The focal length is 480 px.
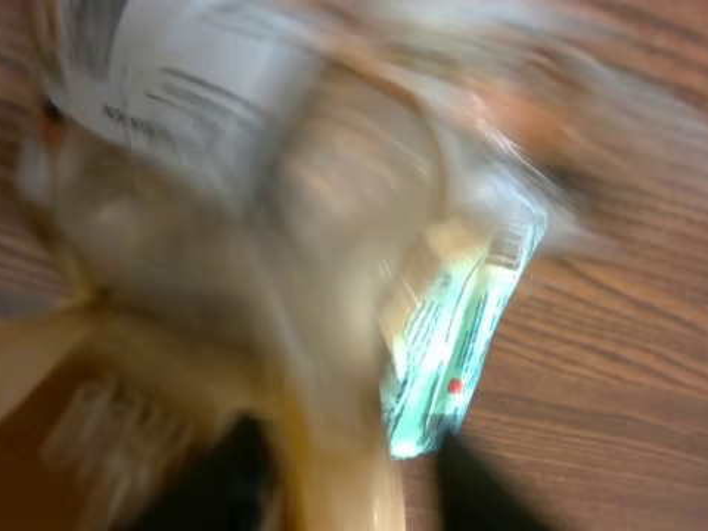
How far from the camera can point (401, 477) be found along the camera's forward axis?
23.3cm

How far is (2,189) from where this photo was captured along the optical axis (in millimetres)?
144

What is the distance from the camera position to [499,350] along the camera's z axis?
22.4cm

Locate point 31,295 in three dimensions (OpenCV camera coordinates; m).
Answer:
(-0.107, 0.010, 0.156)

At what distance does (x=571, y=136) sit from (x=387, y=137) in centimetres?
8.4

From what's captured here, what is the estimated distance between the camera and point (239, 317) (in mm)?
169

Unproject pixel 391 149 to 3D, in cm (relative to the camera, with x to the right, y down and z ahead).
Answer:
(1.3, -4.2, 17.2)

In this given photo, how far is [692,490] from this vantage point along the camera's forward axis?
31.3 centimetres

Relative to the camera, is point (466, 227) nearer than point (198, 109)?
No

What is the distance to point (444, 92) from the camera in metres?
0.18

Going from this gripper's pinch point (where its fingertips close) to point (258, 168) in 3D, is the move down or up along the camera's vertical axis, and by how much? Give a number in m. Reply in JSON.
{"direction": "up", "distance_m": 0.066}

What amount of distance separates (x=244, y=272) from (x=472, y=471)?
0.12 meters

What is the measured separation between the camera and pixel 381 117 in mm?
169

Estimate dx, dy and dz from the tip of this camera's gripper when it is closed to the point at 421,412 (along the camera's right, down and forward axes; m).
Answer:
(0.028, 0.022, 0.089)

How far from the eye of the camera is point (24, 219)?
14.8cm

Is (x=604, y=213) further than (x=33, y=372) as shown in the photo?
Yes

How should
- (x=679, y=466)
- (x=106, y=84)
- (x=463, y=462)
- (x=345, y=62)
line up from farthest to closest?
(x=679, y=466) > (x=345, y=62) > (x=106, y=84) > (x=463, y=462)

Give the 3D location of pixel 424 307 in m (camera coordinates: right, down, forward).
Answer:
(0.026, 0.016, 0.181)

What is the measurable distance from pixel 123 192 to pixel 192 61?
1.82 inches

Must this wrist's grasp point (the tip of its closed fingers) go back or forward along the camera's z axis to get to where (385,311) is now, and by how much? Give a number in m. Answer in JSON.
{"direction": "forward", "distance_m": 0.084}

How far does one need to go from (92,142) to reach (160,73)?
30 millimetres

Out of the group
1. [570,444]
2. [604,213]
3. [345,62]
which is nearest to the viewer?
[345,62]

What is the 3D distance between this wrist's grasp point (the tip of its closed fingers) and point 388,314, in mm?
87

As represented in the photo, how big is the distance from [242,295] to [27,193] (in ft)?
0.24

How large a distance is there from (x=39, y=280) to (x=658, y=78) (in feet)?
0.83

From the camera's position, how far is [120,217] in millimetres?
152

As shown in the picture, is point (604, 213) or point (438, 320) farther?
point (604, 213)
